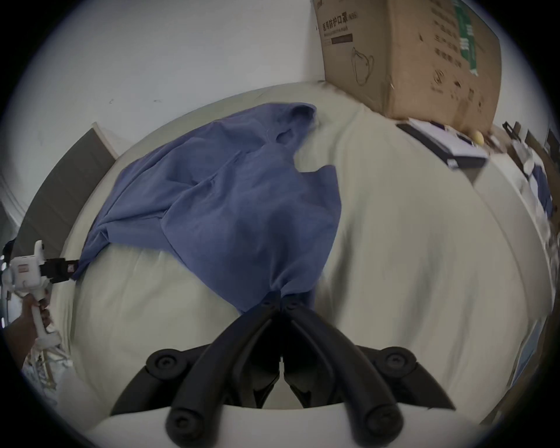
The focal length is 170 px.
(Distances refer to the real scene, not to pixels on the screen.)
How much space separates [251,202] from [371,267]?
13.0 cm

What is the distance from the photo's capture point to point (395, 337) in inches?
3.32

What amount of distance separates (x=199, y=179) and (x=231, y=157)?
0.06 m

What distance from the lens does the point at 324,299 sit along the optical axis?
115mm

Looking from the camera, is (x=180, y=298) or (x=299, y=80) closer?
(x=180, y=298)

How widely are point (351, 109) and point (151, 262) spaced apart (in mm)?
491

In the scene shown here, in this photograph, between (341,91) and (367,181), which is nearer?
(367,181)

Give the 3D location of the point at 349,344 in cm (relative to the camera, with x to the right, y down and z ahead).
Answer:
(2.9, 4.9, 5.3)

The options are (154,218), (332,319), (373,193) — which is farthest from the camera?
(154,218)

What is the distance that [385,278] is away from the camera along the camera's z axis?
0.11 meters

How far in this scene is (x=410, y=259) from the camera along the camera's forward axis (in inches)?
4.53

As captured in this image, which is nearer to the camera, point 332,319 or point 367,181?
point 332,319

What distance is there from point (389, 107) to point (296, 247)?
1.300 ft

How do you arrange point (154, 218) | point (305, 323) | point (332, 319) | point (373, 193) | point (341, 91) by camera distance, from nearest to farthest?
1. point (305, 323)
2. point (332, 319)
3. point (373, 193)
4. point (154, 218)
5. point (341, 91)

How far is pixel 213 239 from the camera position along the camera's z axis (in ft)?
0.51

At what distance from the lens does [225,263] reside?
142 millimetres

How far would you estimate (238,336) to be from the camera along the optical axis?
0.06 m

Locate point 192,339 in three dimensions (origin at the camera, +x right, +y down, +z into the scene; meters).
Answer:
(-0.078, 0.103, 0.111)

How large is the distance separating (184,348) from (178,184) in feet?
0.70

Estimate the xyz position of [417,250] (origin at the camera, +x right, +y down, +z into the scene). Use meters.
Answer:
(0.127, 0.024, 0.117)

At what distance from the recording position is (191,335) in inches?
4.47

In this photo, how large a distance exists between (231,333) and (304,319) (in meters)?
0.04

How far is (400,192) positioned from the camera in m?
0.16
